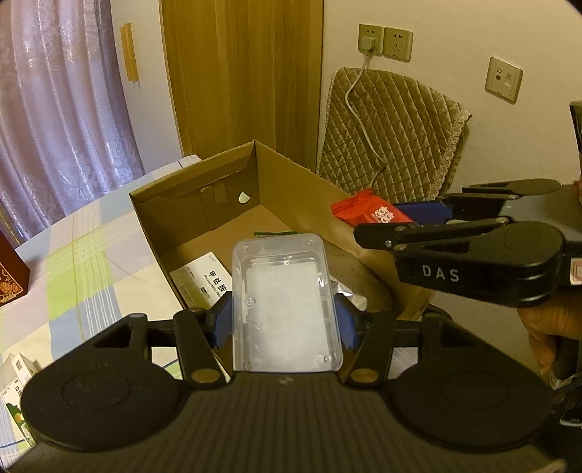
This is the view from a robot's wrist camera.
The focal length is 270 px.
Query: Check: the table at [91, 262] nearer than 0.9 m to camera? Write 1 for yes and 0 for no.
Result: 1
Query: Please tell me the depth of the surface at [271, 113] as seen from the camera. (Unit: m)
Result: It's roughly 0.753 m from the lens.
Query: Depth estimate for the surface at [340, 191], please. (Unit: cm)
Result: Roughly 30.9 cm.
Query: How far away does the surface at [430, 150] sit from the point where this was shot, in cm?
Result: Estimated at 56.8 cm.
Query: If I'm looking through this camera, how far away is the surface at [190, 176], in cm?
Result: Approximately 36.3 cm.
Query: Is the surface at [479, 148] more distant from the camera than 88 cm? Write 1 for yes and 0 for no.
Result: 0
